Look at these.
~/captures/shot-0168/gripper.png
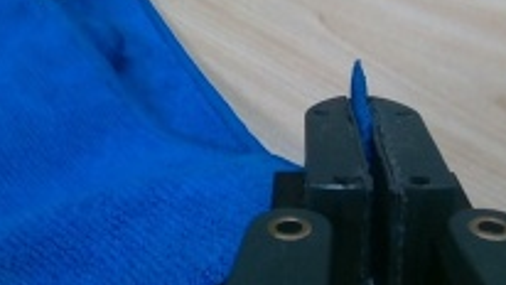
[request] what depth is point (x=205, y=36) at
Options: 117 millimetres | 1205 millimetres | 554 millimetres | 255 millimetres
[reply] 255 millimetres
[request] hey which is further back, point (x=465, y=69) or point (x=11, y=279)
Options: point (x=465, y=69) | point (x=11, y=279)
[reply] point (x=465, y=69)
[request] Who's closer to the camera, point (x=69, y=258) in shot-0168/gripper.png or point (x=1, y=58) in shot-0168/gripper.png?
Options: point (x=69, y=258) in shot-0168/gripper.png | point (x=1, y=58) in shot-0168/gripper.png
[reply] point (x=69, y=258) in shot-0168/gripper.png
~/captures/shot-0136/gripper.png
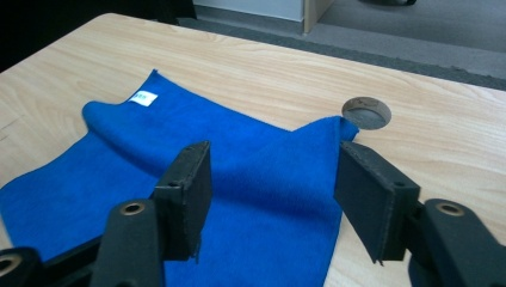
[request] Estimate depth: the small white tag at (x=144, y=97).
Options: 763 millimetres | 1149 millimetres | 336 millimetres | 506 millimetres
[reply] 336 millimetres
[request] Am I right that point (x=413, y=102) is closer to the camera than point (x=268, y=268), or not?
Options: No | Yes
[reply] No
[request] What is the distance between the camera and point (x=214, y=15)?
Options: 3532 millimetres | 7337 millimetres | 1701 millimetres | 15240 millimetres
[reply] 1701 millimetres
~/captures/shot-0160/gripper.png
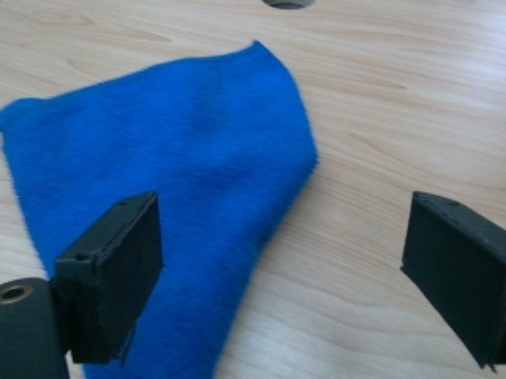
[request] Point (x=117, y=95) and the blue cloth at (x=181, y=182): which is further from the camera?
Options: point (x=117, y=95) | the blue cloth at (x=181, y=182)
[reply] point (x=117, y=95)
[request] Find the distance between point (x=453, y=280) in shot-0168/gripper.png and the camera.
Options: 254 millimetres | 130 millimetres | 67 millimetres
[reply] 67 millimetres
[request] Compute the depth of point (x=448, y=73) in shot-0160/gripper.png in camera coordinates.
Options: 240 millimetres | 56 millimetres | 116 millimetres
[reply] 240 millimetres
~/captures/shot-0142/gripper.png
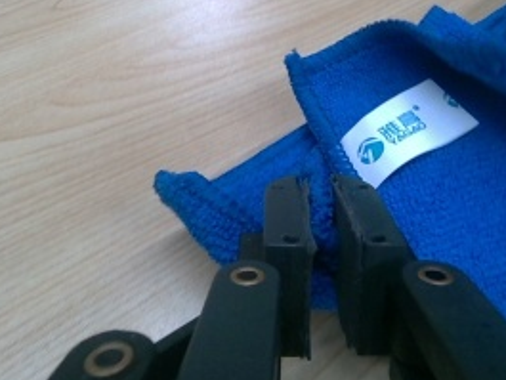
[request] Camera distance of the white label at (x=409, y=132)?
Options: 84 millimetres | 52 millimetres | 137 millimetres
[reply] 137 millimetres
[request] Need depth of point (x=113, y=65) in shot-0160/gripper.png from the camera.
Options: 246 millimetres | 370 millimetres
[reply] 246 millimetres
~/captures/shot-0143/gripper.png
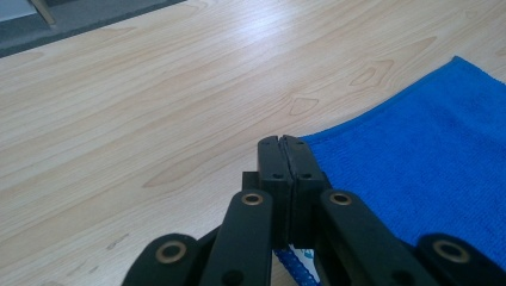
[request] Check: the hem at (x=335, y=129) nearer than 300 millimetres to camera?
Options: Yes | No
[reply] Yes
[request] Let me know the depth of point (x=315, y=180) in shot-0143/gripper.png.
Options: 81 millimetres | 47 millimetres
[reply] 81 millimetres
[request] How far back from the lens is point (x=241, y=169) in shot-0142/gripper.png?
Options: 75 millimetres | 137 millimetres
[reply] 137 millimetres
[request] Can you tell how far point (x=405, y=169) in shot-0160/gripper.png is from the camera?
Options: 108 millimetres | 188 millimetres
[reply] 188 millimetres
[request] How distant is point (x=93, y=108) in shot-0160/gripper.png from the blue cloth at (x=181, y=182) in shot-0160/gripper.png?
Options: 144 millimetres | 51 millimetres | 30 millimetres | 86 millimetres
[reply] 86 millimetres
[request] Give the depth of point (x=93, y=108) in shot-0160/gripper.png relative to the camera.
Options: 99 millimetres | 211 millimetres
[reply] 211 millimetres
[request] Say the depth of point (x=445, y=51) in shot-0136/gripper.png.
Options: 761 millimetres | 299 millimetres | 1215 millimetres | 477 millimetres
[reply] 1215 millimetres
